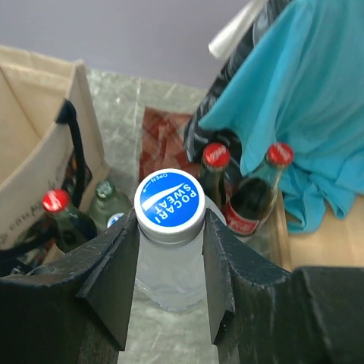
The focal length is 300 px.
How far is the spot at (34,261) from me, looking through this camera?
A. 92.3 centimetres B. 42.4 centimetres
B
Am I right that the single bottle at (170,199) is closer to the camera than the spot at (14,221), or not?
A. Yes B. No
A
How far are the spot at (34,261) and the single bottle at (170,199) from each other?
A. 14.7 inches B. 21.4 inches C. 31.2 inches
A
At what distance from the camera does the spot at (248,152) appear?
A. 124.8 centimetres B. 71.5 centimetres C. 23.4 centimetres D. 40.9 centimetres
D
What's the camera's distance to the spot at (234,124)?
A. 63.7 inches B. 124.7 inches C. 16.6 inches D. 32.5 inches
C
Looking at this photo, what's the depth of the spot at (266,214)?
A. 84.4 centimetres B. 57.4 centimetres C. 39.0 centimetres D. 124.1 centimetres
C
